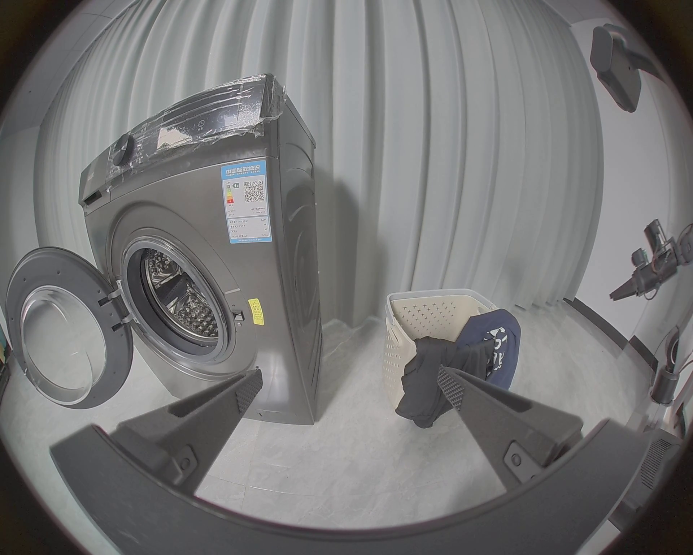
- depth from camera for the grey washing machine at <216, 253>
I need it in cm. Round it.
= 26
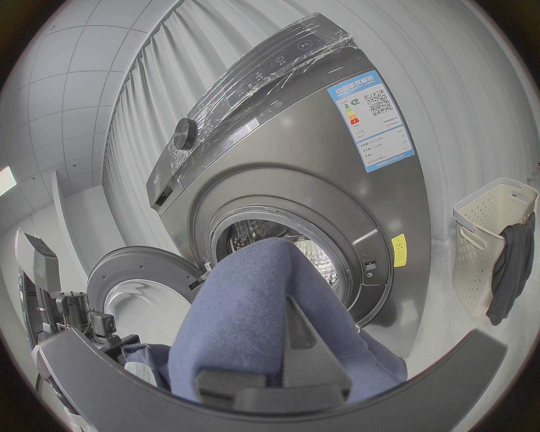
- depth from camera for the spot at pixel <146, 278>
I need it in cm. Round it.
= 29
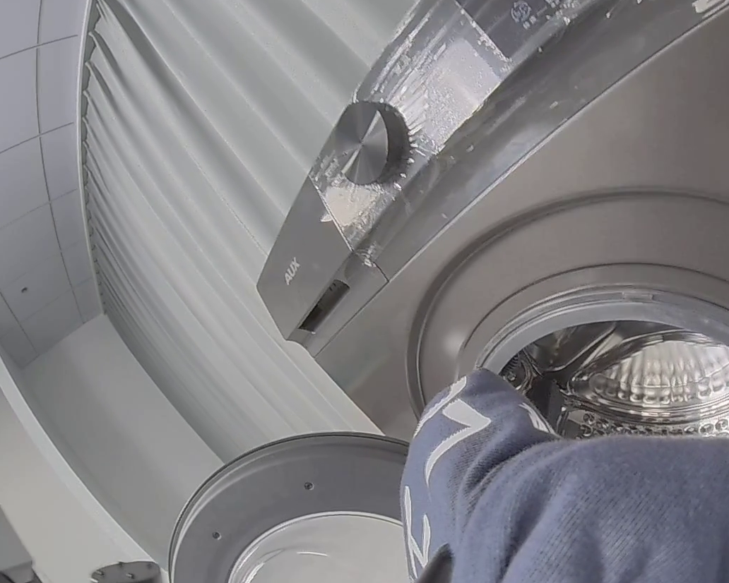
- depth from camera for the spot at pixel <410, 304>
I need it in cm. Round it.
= 32
